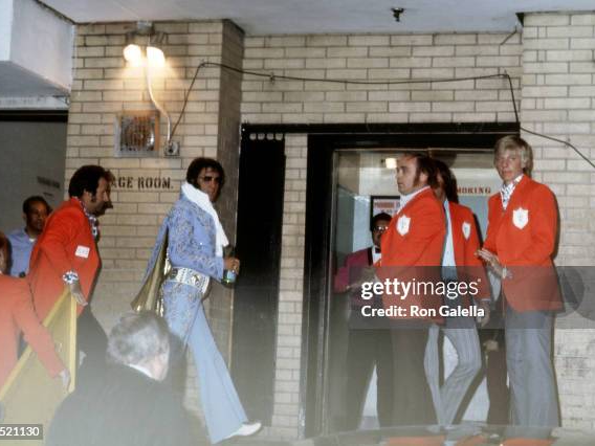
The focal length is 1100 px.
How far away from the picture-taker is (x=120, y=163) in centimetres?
893

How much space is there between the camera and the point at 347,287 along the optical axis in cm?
903

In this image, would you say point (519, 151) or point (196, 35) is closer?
point (519, 151)

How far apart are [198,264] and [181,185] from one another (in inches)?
37.2

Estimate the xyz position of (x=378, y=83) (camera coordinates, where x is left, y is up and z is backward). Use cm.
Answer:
(-67, 115, -904)

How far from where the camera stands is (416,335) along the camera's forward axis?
7.04 meters

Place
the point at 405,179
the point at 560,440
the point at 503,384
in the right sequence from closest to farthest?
the point at 560,440, the point at 405,179, the point at 503,384

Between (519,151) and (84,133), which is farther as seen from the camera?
(84,133)

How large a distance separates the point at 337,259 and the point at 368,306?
0.95 m

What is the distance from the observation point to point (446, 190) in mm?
7658

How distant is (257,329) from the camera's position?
908 centimetres

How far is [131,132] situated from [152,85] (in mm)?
418

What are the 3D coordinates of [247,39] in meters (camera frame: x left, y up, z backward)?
(0.42, 1.56, -9.34)

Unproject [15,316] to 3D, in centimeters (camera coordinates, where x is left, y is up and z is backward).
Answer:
(173, -57, -674)

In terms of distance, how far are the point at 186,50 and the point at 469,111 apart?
7.66 feet

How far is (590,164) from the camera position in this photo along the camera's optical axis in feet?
26.8

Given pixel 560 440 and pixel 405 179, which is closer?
pixel 560 440

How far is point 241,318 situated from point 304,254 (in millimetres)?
739

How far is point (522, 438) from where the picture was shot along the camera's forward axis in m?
3.73

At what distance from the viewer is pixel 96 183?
809 cm

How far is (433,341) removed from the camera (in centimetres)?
726

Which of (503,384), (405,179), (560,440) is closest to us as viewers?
(560,440)

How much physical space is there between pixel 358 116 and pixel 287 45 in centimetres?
87
